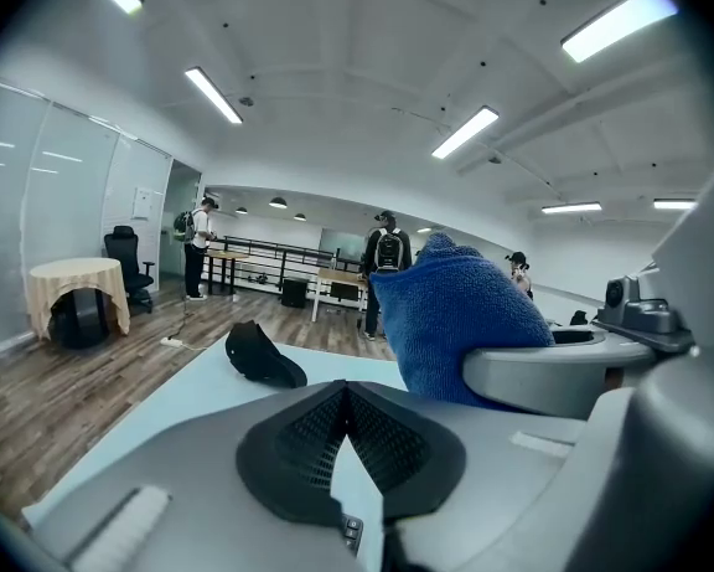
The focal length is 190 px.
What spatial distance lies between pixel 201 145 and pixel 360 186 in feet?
10.495

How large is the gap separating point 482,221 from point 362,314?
3.445 metres

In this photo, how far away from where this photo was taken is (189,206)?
2.723m

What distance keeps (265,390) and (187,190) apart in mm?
4294

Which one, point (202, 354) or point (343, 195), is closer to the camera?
point (202, 354)

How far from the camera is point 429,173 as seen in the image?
3.395 meters

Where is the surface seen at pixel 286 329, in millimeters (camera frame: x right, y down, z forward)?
(-886, 552, 2244)

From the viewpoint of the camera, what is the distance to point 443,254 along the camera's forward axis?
10.4 centimetres

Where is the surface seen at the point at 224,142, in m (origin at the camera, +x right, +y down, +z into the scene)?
(-2.646, -2.986, 2.765)

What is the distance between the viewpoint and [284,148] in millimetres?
2987

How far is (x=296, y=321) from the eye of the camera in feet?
8.318

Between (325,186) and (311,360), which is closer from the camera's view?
(311,360)

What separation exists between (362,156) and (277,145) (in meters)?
1.670

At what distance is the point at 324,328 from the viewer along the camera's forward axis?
2.518 meters

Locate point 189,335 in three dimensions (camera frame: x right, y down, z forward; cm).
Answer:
(-175.5, 51.8, 150.8)

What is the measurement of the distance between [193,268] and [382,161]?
12.303ft

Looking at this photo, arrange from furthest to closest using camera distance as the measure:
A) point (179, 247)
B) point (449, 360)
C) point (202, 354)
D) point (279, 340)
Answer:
1. point (179, 247)
2. point (279, 340)
3. point (202, 354)
4. point (449, 360)

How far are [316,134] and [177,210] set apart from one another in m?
3.021

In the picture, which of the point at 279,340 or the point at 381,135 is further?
the point at 381,135

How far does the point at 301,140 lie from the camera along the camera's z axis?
2.976 m

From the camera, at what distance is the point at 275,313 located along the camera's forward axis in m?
2.670

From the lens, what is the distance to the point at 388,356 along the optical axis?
2061mm

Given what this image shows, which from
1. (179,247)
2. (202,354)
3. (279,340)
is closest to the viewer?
(202,354)
